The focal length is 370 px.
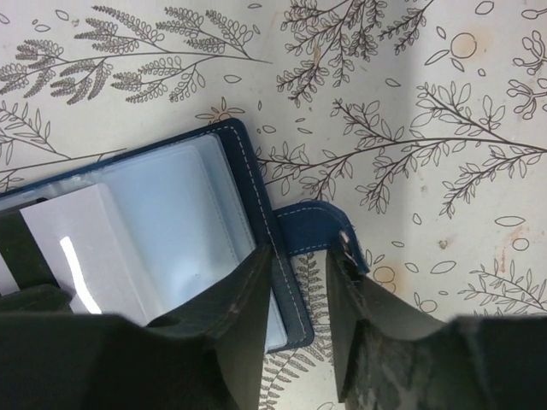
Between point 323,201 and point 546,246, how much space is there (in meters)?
0.09

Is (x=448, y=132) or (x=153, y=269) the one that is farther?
(x=153, y=269)

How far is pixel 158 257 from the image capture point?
16.1 centimetres

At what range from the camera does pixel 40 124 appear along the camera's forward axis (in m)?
0.16

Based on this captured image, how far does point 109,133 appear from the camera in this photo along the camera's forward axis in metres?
0.16

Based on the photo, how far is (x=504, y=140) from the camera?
0.13 m

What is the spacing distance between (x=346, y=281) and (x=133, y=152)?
10.4 centimetres

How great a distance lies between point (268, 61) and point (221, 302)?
0.311 feet

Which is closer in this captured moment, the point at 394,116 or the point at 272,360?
the point at 394,116

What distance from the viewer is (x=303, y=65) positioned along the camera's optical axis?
14.0 centimetres

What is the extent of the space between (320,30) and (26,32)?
11.6cm

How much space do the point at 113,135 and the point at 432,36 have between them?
13.1cm

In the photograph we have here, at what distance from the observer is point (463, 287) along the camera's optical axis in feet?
0.49

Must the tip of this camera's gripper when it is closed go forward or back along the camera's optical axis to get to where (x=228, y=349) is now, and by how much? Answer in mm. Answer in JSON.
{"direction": "back", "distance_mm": 84}

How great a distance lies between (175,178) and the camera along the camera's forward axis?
152 millimetres

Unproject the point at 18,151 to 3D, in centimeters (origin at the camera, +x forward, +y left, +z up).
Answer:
(16.7, 11.0, 2.3)

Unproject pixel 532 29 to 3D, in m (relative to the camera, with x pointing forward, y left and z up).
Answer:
(0.124, -0.092, 0.062)

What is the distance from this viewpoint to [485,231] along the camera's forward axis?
143mm

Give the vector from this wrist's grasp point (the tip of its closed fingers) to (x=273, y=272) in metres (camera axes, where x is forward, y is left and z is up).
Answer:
(0.009, 0.010, -0.009)

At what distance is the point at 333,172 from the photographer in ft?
0.48

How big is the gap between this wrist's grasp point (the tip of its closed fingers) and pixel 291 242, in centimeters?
0.9

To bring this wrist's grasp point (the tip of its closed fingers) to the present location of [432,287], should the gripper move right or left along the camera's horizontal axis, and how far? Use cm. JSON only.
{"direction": "right", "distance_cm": 5.8}

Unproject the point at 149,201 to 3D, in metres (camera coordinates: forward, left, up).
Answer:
(0.156, 0.051, 0.002)

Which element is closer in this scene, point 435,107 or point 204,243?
point 435,107

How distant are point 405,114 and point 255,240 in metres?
0.08
